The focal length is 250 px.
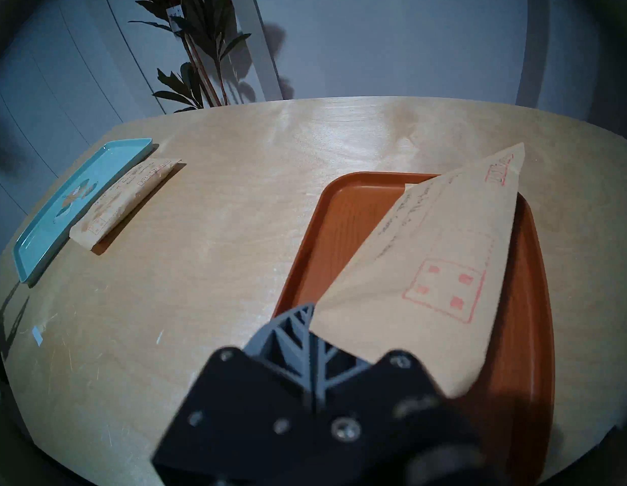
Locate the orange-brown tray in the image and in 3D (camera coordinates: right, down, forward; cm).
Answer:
(336, 227), at (1.9, -1.3, 21.0)

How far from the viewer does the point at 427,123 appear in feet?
0.920

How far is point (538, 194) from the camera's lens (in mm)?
187

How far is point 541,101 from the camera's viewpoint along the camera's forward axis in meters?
0.955

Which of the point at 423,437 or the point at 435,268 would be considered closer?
the point at 423,437

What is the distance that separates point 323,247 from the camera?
0.658 feet

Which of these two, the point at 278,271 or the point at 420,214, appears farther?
the point at 278,271

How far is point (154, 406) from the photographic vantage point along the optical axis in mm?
154

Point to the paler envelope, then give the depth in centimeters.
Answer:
(445, 269), 10.3 centimeters

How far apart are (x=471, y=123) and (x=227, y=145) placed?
1.078 feet

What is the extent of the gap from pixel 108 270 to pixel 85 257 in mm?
73

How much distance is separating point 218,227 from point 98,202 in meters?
0.218

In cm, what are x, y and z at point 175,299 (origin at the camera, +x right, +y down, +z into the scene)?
(-12.1, 5.0, 20.7)

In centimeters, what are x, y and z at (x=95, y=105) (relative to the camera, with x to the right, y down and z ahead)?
(-195.8, -123.2, 177.3)

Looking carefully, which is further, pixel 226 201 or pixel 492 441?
pixel 226 201

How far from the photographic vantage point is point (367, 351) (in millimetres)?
84

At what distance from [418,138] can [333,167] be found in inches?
4.07

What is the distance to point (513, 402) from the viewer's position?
109 millimetres

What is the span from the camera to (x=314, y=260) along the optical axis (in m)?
0.195
